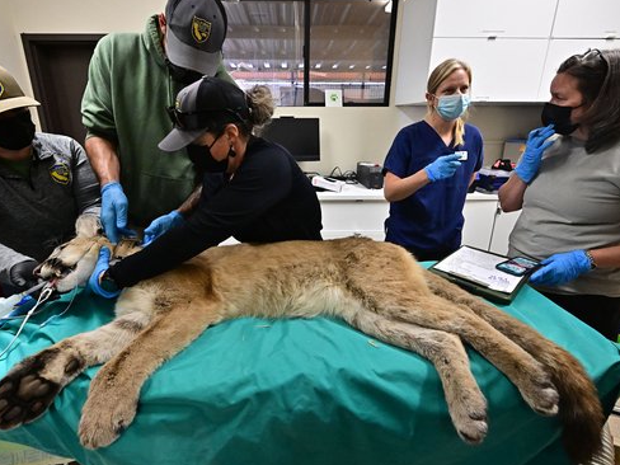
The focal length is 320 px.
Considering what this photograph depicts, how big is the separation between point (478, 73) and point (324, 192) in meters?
2.03

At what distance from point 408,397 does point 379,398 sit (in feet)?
0.29

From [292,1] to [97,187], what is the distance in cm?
378

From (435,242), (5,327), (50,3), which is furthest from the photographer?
(50,3)

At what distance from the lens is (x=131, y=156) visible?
164 centimetres

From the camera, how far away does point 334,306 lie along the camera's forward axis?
1454 millimetres

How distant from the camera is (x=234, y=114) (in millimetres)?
1246

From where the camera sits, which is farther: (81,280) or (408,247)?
(408,247)

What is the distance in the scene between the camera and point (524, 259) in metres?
1.60

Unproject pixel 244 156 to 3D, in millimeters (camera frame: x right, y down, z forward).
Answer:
(-287, -329, 1350)

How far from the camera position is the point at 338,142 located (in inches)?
176

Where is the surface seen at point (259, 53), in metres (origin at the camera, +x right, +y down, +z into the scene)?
(-0.71, -2.47, 4.31)

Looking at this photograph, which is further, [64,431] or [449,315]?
[449,315]

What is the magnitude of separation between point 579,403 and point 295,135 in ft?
12.5

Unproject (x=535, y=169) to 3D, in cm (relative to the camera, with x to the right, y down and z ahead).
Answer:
(117, -33, 173)

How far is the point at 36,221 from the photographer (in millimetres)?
1438

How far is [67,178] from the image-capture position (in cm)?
151

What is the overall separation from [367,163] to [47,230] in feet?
12.4

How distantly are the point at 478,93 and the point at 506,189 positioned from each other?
2.20 meters

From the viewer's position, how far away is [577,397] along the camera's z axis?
1000 millimetres

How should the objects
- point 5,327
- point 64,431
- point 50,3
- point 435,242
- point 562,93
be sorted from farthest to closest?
point 50,3
point 435,242
point 562,93
point 5,327
point 64,431

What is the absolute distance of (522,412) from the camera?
3.40ft
